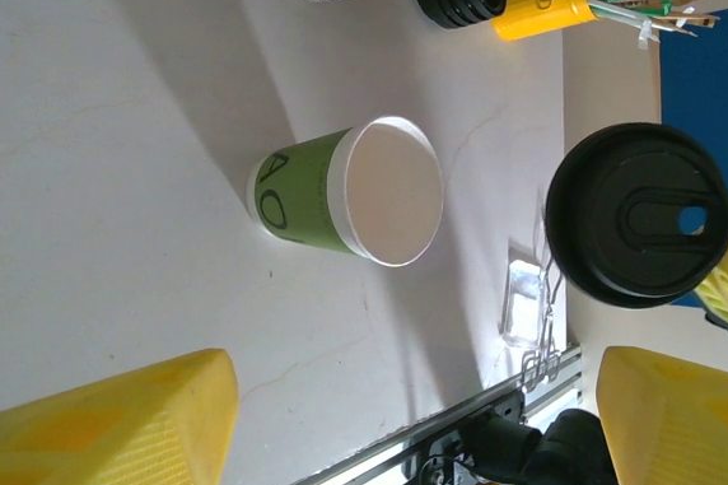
the lid located at (x=624, y=189) depth from viewpoint	223 mm
measured fingertip distance to the cup located at (x=354, y=191)	176 mm
sideways move to the lid located at (x=624, y=189)	right by 94 mm
